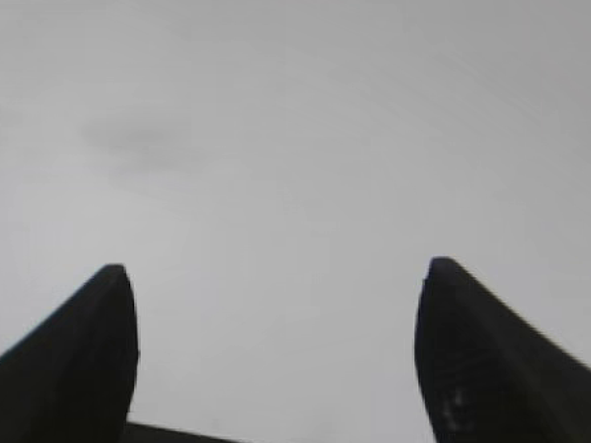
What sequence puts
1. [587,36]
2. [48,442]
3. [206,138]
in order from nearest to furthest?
[48,442] < [206,138] < [587,36]

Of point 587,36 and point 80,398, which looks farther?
point 587,36

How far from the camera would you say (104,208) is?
13.07 inches

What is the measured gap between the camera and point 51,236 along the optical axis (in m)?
0.325

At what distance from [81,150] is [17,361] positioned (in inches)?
10.68

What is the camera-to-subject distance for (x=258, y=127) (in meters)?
0.353

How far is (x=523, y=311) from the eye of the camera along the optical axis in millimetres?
333

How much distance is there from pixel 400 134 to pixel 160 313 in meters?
0.160

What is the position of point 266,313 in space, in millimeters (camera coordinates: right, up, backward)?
(-14, -45, -321)

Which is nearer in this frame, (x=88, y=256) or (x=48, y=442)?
(x=48, y=442)

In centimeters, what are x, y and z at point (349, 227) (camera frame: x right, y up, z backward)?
(2.8, -0.3, -33.9)

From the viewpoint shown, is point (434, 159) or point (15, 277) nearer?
point (15, 277)

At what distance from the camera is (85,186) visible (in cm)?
33.5

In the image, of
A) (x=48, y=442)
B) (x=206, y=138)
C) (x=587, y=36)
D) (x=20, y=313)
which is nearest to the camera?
(x=48, y=442)

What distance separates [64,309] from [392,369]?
24.0 cm

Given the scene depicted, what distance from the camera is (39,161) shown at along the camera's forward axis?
33.7cm

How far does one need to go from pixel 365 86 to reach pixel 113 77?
0.464 feet

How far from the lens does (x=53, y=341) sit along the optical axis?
9.1 cm

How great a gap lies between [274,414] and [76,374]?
0.229m

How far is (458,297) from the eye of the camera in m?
0.102

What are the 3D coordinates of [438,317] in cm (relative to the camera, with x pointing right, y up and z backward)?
(2.3, -1.6, -10.8)

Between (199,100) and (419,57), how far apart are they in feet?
0.427

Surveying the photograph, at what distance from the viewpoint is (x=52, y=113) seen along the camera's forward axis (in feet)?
1.137
